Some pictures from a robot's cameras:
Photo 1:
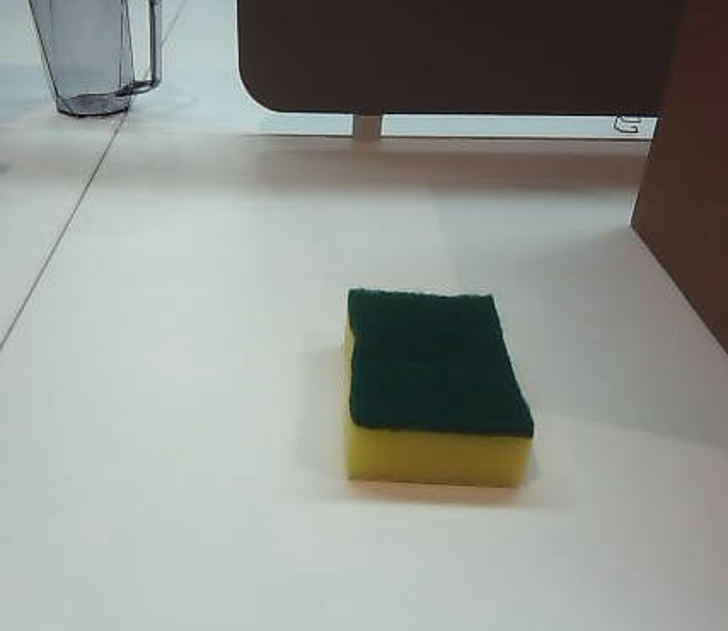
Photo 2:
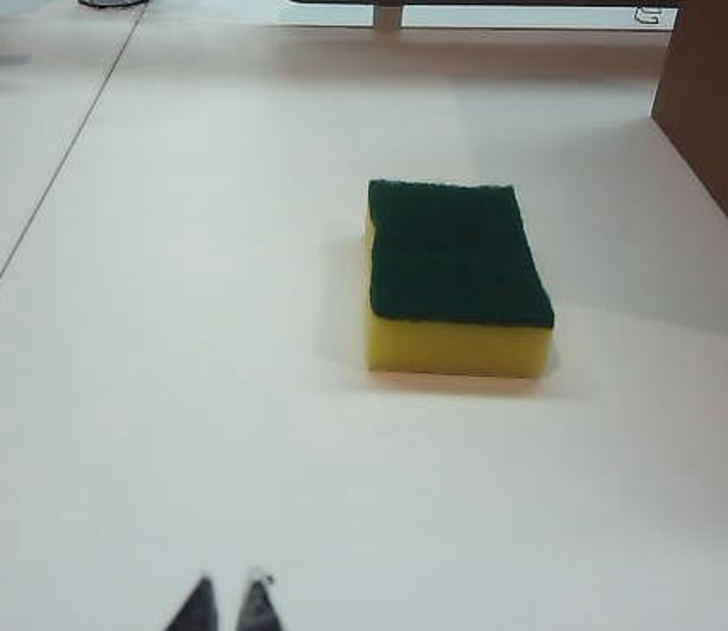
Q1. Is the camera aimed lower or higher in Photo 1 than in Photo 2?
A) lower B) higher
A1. B

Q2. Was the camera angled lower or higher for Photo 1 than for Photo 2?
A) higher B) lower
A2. A

